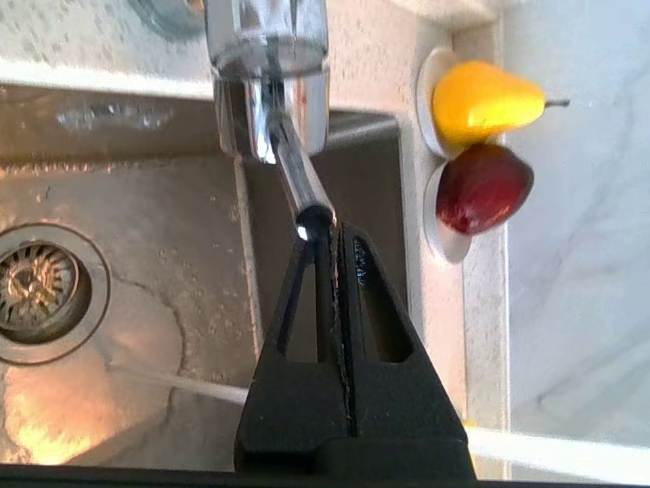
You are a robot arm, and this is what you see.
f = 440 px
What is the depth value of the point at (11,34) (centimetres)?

14.4 centimetres.

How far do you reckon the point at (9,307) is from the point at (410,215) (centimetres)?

36.6 centimetres.

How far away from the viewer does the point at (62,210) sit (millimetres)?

357 millimetres.

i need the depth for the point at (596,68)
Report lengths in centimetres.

44.1 centimetres.

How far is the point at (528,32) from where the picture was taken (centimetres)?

46.8 centimetres.

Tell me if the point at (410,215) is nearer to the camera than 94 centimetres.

Yes.

